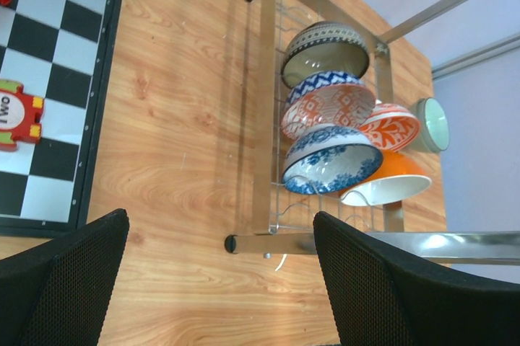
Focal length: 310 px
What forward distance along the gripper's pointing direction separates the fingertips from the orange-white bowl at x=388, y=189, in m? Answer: The orange-white bowl at x=388, y=189: 0.205 m.
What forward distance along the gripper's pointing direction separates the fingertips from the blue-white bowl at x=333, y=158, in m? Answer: The blue-white bowl at x=333, y=158: 0.208 m.
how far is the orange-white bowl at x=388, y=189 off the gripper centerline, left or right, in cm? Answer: From here, 24.7 cm to the right.
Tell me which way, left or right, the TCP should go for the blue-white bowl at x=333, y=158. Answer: The blue-white bowl at x=333, y=158? right.
